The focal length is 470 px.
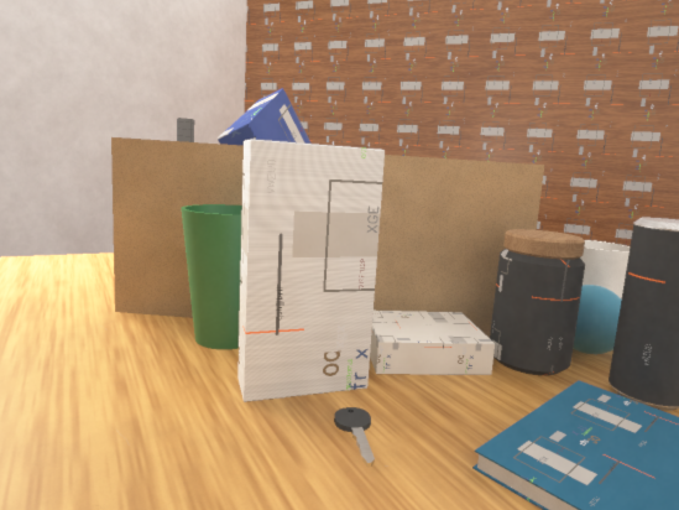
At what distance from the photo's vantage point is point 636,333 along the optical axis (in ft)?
1.085

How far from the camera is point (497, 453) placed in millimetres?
251

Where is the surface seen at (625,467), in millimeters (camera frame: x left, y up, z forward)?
(-151, -112, 244)

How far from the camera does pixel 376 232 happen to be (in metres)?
0.317

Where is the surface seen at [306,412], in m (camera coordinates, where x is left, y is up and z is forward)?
(0.021, -0.101, 0.304)

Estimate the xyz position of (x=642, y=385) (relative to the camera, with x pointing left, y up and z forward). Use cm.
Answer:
(-21.8, -9.4, 33.0)

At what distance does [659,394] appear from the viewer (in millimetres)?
325

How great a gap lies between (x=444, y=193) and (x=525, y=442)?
0.228m

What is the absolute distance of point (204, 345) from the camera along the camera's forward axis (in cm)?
39.8

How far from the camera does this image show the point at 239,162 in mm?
434

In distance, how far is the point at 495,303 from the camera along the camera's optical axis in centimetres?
39.6

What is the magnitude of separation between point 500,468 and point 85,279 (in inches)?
20.73

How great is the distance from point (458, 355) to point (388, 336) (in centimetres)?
5.7

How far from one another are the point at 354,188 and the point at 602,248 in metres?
0.350

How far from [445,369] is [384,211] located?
15.2 centimetres

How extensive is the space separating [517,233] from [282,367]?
0.709 feet

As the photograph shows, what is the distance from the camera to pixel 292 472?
0.247 m

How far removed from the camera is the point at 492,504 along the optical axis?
0.752 feet
